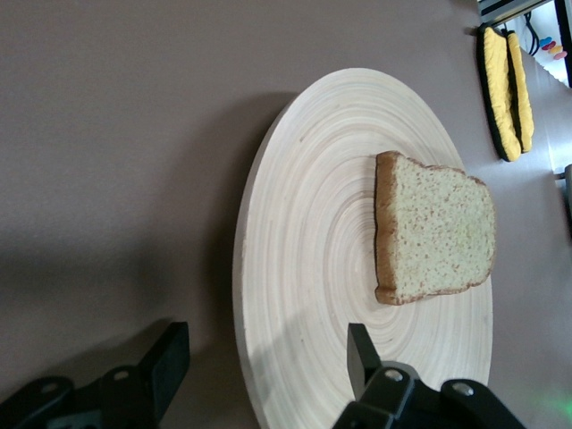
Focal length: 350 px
1. In mm, what are the coordinates of the bread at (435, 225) in a camera-aligned frame (x right, y down, z forward) whose origin is the gripper's fingertip point?
[134, -56, 126]
